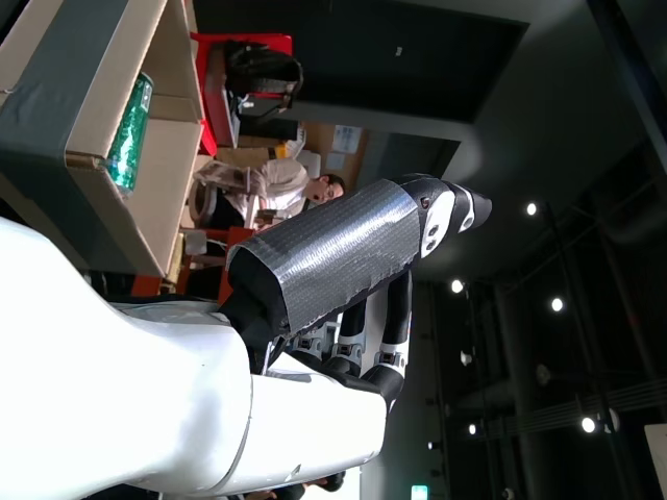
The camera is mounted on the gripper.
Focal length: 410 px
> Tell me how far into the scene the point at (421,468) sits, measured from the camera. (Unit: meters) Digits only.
5.211
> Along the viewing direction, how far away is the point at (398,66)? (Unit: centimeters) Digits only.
327.1
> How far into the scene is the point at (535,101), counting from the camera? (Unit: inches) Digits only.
132.7
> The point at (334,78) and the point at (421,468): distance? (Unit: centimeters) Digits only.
471.1
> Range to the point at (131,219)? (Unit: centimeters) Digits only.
31.9
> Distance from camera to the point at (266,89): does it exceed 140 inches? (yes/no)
no
